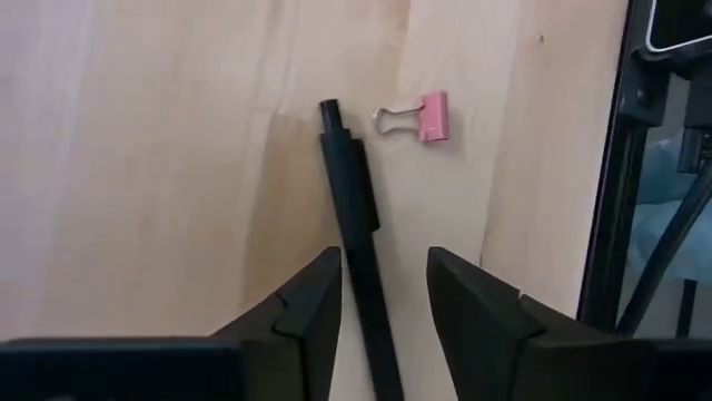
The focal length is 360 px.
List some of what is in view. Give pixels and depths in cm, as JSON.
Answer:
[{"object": "black frame rail", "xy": [623, 201], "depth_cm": 14.5}, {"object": "pink binder clip", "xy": [421, 117], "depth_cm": 12.4}, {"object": "black pen", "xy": [356, 233], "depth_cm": 11.4}]

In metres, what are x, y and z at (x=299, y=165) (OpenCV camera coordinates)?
(-0.018, -0.012, 0.112)

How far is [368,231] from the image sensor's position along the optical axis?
0.381ft

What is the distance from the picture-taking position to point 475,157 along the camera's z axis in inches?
5.14

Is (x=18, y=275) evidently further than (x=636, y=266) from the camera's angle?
No

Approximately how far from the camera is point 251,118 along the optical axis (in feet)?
0.354

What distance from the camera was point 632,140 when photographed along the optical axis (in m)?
0.144

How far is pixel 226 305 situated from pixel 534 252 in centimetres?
11.3

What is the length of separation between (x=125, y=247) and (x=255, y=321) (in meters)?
0.061

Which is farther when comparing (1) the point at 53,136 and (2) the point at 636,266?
(2) the point at 636,266

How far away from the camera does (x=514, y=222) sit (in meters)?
0.136

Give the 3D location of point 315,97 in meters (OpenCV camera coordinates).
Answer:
(-0.013, -0.033, 0.113)

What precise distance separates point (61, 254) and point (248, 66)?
0.238 ft

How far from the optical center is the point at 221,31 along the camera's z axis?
105mm

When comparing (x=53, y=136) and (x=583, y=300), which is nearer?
(x=53, y=136)

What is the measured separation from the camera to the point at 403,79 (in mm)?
122

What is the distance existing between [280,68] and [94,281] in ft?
0.263

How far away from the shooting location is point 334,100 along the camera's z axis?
11.2 cm
